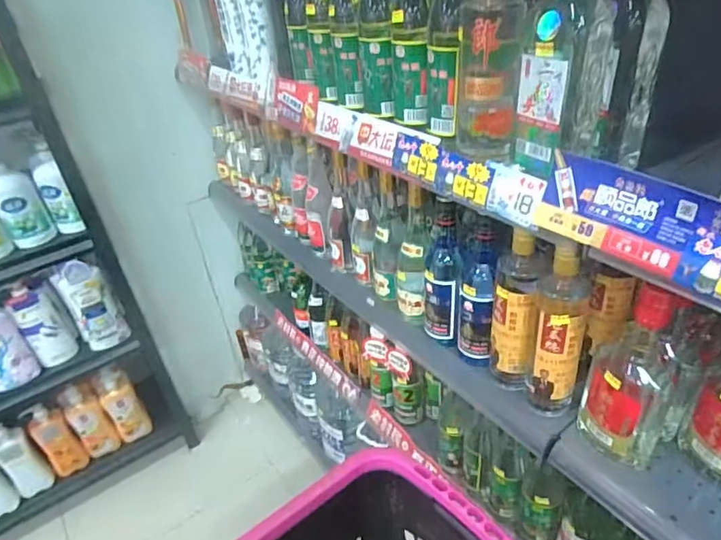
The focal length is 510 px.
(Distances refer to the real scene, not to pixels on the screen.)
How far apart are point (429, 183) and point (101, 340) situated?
3.762 ft

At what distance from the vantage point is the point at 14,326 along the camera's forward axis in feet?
4.204

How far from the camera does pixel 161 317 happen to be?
1.628m

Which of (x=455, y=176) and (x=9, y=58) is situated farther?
(x=9, y=58)

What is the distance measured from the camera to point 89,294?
1.316 metres

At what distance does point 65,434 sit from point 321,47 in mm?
1363

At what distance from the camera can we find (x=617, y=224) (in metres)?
0.467

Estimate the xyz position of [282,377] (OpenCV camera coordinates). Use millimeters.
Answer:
(-244, 340, 1604)

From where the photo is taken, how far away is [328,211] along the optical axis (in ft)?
3.348

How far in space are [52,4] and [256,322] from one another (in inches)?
39.12

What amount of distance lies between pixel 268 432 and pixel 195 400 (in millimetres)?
285

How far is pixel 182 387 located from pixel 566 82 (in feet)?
5.293

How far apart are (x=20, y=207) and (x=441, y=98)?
1.027 metres

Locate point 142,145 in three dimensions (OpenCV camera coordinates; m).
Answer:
(-0.573, -0.330, 1.347)

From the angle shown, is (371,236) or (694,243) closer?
(694,243)

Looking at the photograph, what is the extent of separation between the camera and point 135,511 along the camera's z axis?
162.4 cm

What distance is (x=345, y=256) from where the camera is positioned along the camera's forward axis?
1015mm

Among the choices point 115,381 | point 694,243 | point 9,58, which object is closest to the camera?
point 694,243

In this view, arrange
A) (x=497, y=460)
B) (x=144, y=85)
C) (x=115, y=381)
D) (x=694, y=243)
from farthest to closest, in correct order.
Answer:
1. (x=115, y=381)
2. (x=144, y=85)
3. (x=497, y=460)
4. (x=694, y=243)

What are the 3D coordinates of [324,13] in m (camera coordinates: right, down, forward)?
(-0.052, -0.375, 0.742)

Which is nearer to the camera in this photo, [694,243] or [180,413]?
[694,243]

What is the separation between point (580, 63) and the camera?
47.5 cm

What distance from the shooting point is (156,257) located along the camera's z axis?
1.543m
